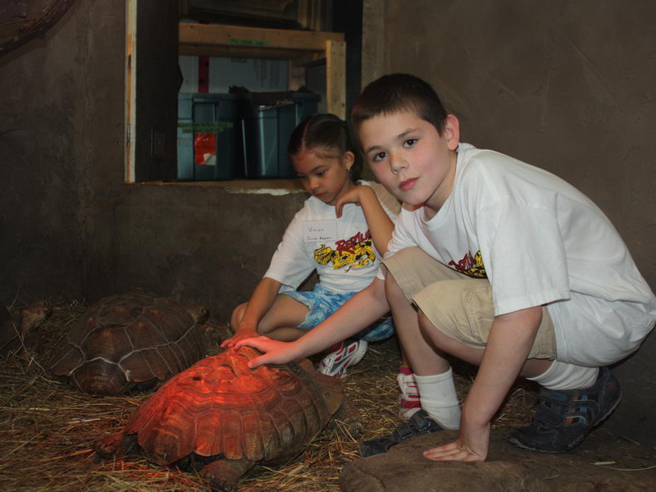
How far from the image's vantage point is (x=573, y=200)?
2404 mm

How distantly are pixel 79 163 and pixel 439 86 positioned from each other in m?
2.94

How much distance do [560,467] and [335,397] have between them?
103 cm

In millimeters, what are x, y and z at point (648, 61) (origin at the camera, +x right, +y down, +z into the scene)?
(1347, -778, 2784)

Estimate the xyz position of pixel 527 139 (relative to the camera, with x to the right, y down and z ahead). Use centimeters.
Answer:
(101, -54, 334)

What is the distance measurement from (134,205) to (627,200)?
141 inches

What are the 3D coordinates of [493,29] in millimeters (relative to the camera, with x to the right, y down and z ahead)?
(881, -1157, 3519)

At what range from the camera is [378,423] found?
10.7 ft

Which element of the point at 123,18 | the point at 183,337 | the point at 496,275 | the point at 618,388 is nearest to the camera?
the point at 496,275

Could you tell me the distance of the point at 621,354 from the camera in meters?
2.58

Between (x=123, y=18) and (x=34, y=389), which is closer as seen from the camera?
(x=34, y=389)

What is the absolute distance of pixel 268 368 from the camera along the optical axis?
286 centimetres

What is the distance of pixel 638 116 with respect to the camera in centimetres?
284

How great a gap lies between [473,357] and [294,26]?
6170mm

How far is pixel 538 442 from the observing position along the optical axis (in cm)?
265

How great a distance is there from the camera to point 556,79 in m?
3.17

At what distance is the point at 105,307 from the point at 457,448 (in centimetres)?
234

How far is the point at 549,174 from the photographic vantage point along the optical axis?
8.38 ft

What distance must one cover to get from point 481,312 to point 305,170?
140 cm

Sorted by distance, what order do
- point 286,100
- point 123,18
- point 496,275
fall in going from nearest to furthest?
point 496,275 → point 123,18 → point 286,100

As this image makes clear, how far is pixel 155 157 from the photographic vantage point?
549 cm

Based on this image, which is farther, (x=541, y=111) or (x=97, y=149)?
(x=97, y=149)

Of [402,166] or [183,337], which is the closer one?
[402,166]
